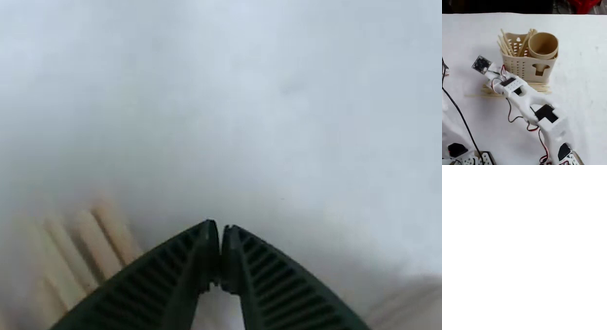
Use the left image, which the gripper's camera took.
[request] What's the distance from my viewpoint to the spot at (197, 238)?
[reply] About 11.9 cm.
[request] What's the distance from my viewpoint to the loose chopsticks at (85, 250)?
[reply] About 12.5 cm.
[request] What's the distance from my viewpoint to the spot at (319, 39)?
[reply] About 15.5 cm.
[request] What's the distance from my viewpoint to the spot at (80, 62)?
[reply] About 13.7 cm.
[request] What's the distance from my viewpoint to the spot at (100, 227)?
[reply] About 12.9 cm.
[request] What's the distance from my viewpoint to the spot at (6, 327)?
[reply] About 11.8 cm.
